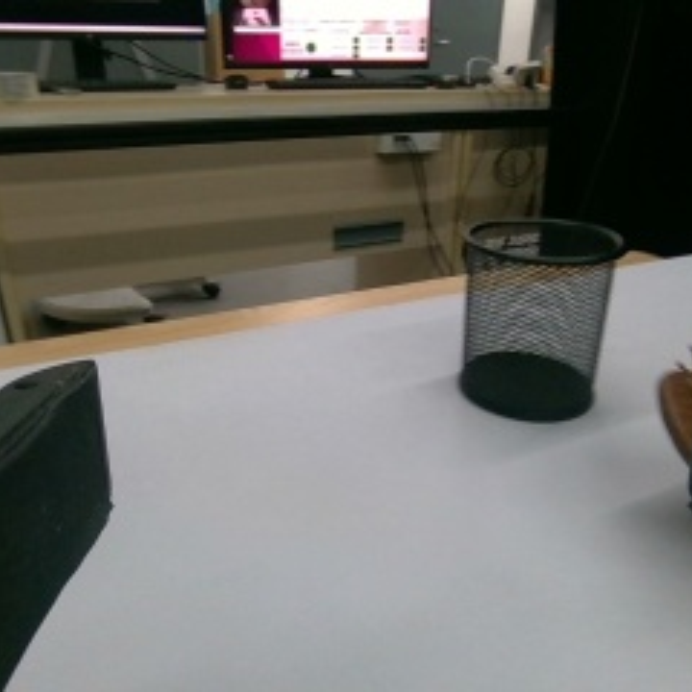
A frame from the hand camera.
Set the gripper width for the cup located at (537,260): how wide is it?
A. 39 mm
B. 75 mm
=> B
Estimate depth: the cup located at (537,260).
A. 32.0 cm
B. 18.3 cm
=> A
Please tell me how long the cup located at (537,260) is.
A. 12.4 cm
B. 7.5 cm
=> A
